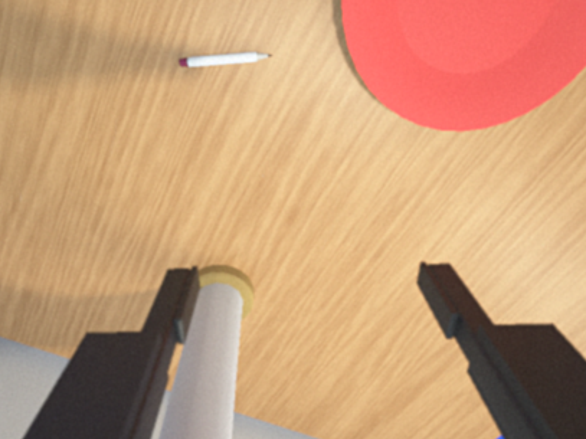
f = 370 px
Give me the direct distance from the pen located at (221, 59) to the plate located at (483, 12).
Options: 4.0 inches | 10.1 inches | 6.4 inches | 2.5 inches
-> 10.1 inches
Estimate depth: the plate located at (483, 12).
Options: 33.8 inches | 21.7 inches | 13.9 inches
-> 13.9 inches
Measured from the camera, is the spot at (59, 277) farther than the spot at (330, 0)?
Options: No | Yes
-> Yes
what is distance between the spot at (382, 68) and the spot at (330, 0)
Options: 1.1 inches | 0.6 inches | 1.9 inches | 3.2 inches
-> 3.2 inches
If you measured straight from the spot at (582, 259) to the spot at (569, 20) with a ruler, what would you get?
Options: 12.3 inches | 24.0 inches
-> 12.3 inches
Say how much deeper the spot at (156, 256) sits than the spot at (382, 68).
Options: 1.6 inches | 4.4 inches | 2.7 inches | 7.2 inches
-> 4.4 inches
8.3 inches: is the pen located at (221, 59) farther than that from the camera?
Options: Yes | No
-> Yes
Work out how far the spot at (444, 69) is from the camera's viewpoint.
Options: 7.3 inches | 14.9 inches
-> 14.9 inches
